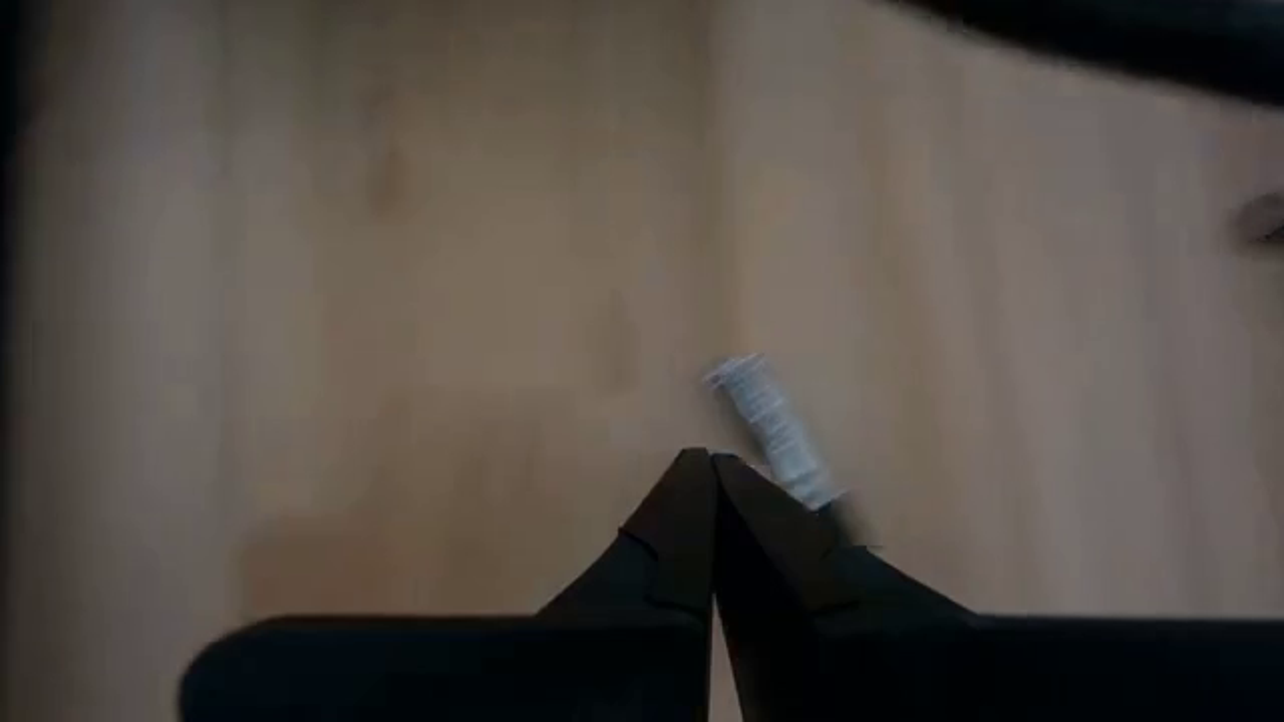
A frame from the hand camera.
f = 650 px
Query: What is the maximum extent of the battery at <773, 434>? No need to be exact.
Result: 0.03 m
Query: distance camera the battery at <773, 434>
No need to be exact.
Result: 0.12 m
